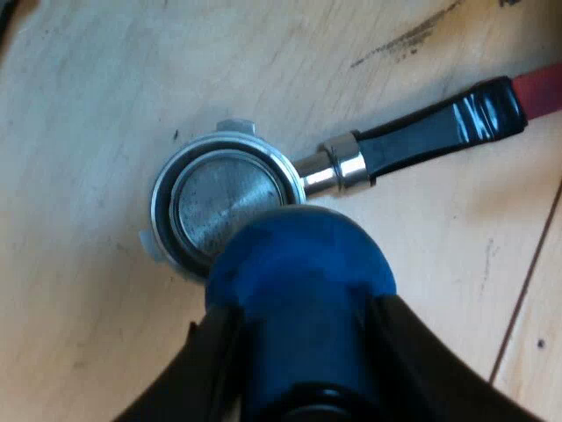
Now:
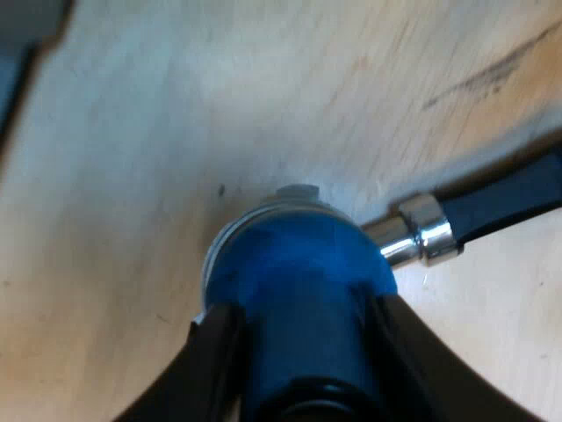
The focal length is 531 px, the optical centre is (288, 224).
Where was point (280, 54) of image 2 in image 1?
[227, 18]
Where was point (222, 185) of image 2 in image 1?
[176, 131]
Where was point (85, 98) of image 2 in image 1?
[57, 54]
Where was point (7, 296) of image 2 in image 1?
out of view
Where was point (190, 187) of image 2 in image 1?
[148, 132]
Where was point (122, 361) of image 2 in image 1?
[88, 284]
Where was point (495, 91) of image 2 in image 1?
[412, 53]
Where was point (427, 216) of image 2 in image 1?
[346, 152]
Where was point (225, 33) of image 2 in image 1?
[179, 0]
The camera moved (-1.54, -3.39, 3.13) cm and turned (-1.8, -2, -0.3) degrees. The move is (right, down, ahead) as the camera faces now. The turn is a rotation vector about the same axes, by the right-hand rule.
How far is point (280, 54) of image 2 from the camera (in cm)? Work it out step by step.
In image 1: (227, 18)
Lens distortion: small
With the camera's turn undone = (227, 18) rotated by (1.8, 2, 0.3) degrees = (246, -1)
Parallax in y = -1 - 54 = -55 px
Pixels from centre = -1 - 224 = -225 px
Depth = (focal length * move down - pixels from centre * move ahead) / parallax = (531 * (-3.39) - (-225) * 3.13) / (-55) = (-1800.09 - (-704.25)) / (-55) = -1095.84 / (-55) = 19.9 cm
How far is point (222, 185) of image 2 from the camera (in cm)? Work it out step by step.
In image 1: (176, 131)
Lens distortion: small
With the camera's turn undone = (176, 131) rotated by (1.8, 2, 0.3) degrees = (195, 114)
Parallax in y = 114 - 185 = -71 px
Pixels from centre = 114 - 224 = -110 px
Depth = (focal length * move down - pixels from centre * move ahead) / parallax = (531 * (-3.39) - (-110) * 3.13) / (-71) = (-1800.09 - (-344.3)) / (-71) = -1455.79 / (-71) = 20.5 cm
